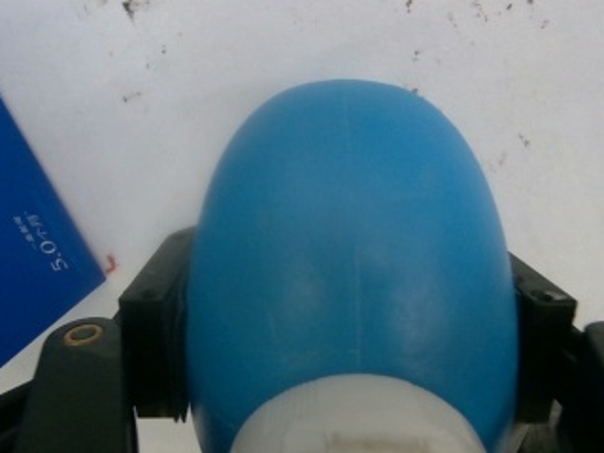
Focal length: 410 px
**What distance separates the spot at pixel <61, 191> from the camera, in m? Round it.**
~0.22 m

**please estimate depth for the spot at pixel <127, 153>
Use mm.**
~213 mm

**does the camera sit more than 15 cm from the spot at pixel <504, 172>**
yes

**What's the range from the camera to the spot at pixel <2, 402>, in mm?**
~63 mm

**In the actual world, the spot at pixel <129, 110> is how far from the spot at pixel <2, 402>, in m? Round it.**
~0.17 m

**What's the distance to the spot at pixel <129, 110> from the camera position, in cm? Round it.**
~21 cm

